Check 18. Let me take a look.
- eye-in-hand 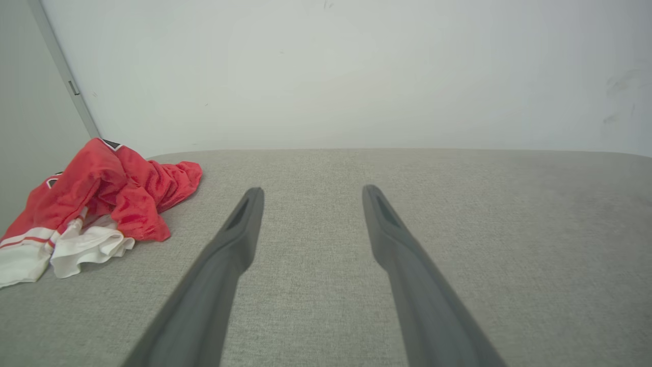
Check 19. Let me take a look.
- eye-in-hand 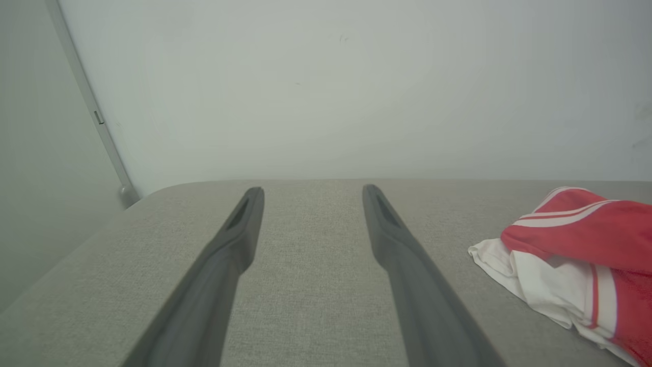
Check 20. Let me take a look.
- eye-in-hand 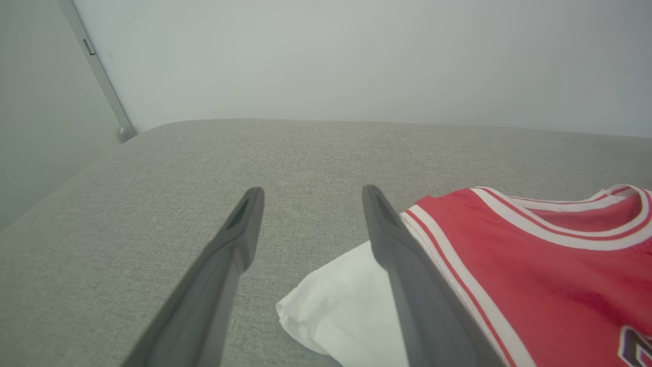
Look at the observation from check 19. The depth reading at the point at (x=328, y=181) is 489 mm.
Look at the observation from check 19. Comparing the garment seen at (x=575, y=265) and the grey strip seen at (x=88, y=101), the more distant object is the grey strip.
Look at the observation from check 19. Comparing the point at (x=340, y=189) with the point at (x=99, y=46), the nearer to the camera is the point at (x=340, y=189).
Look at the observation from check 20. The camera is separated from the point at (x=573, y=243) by 187 mm.
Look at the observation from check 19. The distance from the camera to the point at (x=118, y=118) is 677 mm.
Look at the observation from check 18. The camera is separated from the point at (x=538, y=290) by 214 mm.
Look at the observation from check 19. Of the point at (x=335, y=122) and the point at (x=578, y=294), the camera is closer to the point at (x=578, y=294).
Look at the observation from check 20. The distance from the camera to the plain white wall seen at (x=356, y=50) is 527 mm.
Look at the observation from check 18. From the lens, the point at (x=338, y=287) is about 224 mm away.
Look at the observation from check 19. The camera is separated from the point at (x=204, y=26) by 557 mm.
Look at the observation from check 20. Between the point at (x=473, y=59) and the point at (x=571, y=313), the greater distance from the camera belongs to the point at (x=473, y=59).
